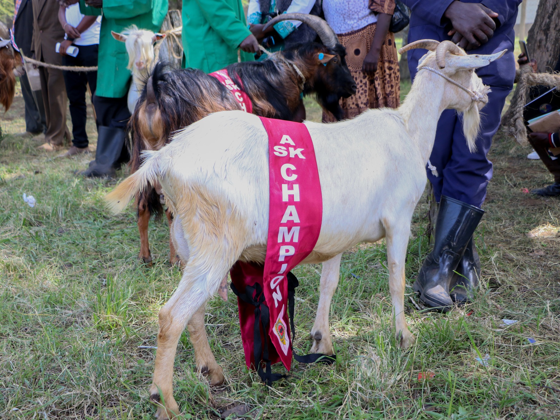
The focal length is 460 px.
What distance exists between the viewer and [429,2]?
271 centimetres

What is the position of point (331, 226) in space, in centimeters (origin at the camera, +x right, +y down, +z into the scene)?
(22, 7, 194)

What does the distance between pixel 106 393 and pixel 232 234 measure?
0.94 metres

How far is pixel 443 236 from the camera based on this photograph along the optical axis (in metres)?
2.84

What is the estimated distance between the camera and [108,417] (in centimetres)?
193

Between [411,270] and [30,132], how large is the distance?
7.25 meters

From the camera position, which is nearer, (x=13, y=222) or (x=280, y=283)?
(x=280, y=283)

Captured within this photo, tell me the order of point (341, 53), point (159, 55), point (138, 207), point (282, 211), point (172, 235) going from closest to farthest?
point (282, 211) → point (172, 235) → point (138, 207) → point (341, 53) → point (159, 55)

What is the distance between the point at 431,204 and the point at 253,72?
168cm

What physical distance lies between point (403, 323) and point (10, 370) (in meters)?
1.90

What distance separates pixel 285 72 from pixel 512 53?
169cm

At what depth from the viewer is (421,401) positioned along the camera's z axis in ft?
6.31

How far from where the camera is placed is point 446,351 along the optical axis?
2.29m

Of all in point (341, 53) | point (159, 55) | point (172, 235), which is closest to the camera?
point (172, 235)

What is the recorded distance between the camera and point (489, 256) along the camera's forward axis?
3.28 m

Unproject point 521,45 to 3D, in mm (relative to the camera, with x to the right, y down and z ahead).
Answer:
(1747, -1190, 3335)

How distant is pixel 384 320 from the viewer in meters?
2.46

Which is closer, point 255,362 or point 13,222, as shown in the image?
point 255,362

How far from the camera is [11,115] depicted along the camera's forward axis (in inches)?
387

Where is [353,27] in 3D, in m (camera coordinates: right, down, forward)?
(0.73, -1.81, 4.59)

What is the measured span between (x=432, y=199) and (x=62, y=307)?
2.60 meters

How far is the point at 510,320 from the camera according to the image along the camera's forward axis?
256 cm
